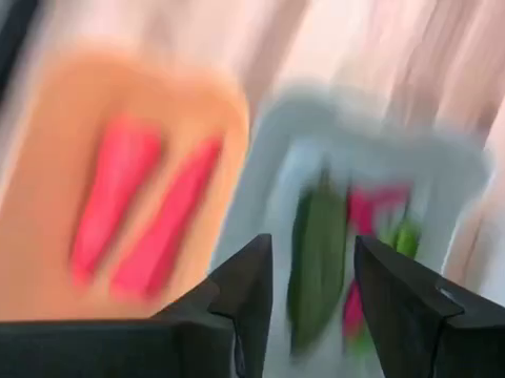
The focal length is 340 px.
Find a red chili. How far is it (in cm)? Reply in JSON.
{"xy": [146, 267], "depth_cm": 25.5}
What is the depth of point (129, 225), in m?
0.284
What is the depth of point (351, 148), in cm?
27.5
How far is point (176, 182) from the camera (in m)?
0.264
